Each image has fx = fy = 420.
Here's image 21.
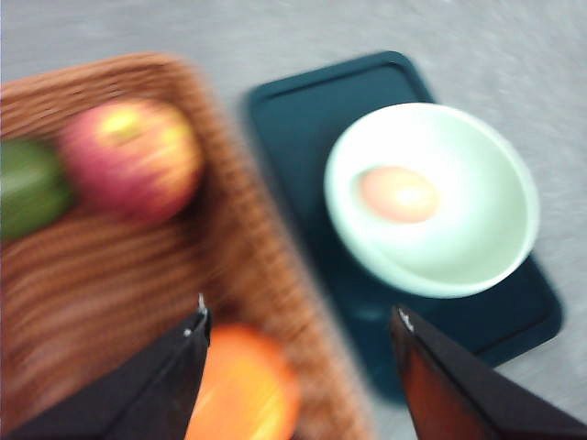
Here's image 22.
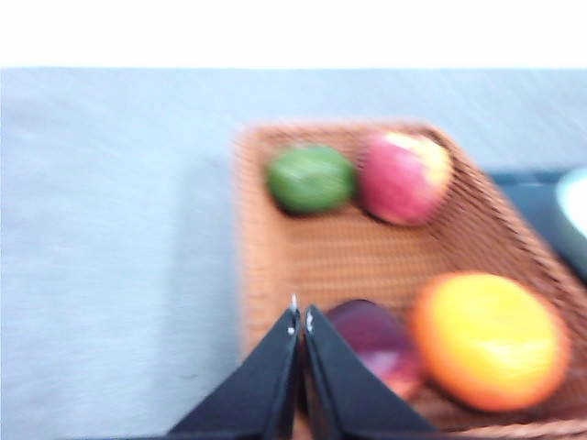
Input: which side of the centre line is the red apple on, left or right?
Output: right
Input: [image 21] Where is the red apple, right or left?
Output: left
